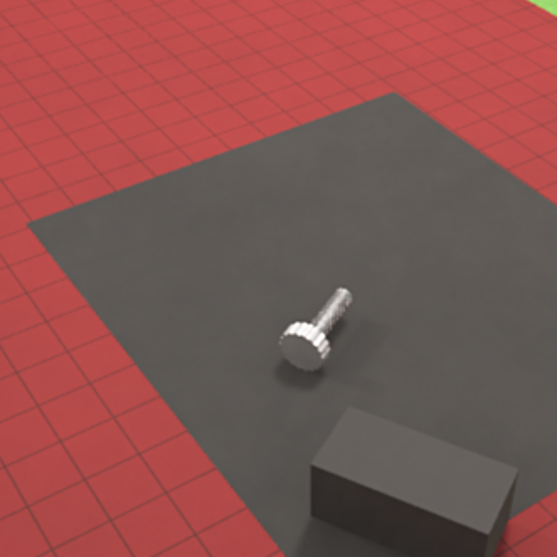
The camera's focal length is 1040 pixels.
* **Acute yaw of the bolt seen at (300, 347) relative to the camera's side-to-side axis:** 61 deg
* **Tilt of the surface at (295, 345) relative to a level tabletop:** 90 deg
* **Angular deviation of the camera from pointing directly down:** 50 deg
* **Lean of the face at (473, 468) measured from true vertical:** 90 deg
